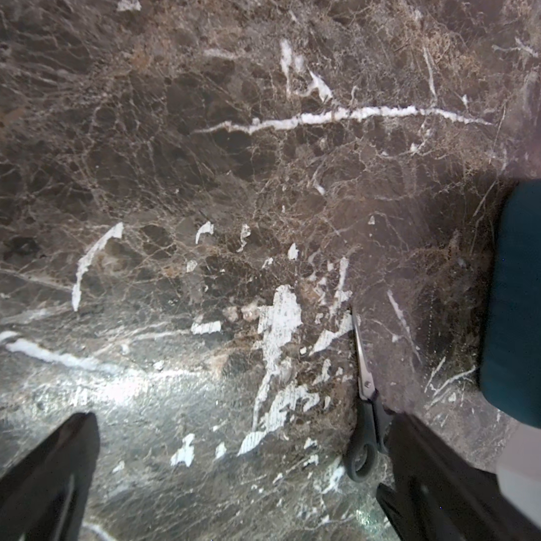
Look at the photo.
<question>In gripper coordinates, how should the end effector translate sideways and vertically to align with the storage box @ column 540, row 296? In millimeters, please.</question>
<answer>right by 258; down by 81</answer>
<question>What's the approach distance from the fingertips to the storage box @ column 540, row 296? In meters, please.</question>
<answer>0.175</answer>
